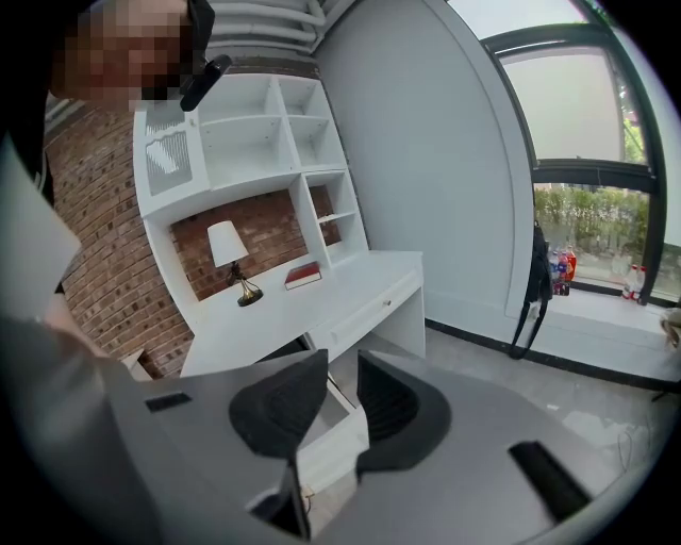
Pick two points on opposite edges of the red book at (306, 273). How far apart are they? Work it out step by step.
True size ≈ 16.9 cm
Endpoints: (286, 281), (319, 269)
Apparent size = √((319 - 286)² + (281 - 269)²) = 35 px
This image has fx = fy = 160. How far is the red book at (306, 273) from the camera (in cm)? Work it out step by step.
Depth = focal length × true size / apparent size = 160 × 16.9 / 35 = 77.3 cm
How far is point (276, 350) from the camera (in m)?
0.38
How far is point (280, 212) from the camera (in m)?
0.96
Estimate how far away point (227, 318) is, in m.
0.58
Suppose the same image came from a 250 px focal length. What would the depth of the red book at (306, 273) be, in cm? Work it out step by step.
Depth = focal length × true size / apparent size = 250 × 16.9 / 35 = 120.7 cm
